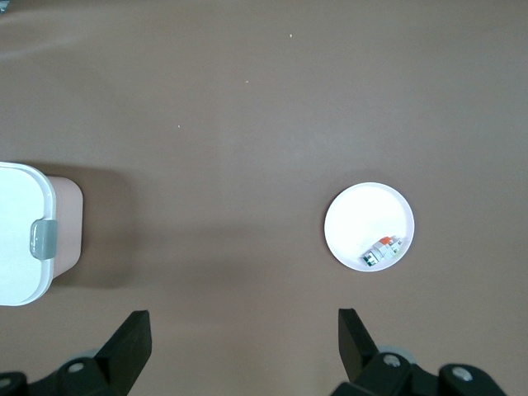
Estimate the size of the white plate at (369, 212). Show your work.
Physical size ≈ 18.2 cm
Edges: (369, 182), (369, 271)
Size in the image = 271 - 182 = 89 px
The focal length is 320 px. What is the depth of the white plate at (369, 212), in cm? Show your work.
Depth = focal length × physical size / size in the image = 320 × 18.2 / 89 = 65.4 cm
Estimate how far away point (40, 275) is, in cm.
52.1
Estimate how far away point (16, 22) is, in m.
0.645
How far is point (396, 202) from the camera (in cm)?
65.7
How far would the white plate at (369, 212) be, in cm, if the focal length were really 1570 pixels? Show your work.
Depth = focal length × physical size / size in the image = 1570 × 18.2 / 89 = 321.1 cm
